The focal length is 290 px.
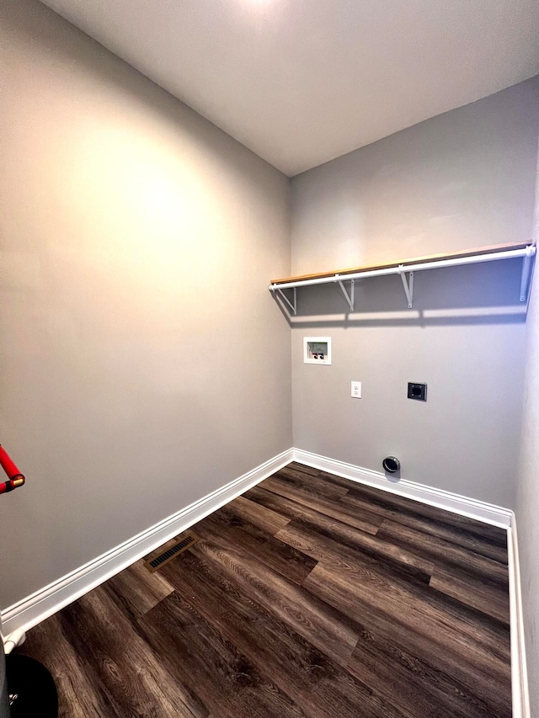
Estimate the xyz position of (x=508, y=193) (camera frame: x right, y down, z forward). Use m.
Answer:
(1.27, -0.88, 1.53)

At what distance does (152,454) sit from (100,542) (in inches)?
17.3

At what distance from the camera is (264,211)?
2166 millimetres

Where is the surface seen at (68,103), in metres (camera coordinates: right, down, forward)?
(-0.83, -1.06, 1.20)

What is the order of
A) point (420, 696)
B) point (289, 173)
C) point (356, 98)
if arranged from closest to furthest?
point (420, 696) < point (356, 98) < point (289, 173)

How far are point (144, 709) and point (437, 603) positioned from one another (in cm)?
115

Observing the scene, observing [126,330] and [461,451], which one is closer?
[126,330]

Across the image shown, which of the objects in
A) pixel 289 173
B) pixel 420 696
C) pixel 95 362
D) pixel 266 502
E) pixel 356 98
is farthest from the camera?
pixel 289 173

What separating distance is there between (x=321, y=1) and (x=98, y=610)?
8.56ft

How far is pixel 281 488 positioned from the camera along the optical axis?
2.14 meters

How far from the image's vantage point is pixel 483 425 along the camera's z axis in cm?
168

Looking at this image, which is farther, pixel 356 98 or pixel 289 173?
pixel 289 173

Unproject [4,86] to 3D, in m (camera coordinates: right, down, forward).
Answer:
(-0.95, -0.98, 1.04)

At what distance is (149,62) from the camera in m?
1.37

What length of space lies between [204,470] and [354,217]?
2.01 m

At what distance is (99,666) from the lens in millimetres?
1014

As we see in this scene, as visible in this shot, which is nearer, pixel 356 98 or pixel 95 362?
pixel 95 362

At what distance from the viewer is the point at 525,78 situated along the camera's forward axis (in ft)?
4.70

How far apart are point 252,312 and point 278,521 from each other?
1393mm

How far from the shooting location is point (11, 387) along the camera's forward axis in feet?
3.61

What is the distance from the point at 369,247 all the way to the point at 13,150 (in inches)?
74.8

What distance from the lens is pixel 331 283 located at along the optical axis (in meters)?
2.19

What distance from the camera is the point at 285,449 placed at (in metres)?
2.51
